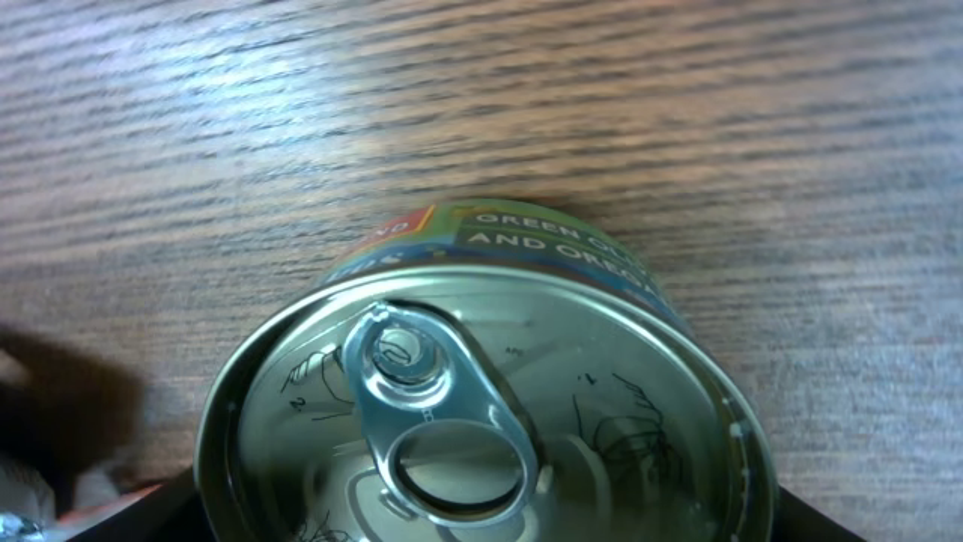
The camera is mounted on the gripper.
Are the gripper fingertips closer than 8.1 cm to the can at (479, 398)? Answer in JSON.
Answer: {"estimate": true}
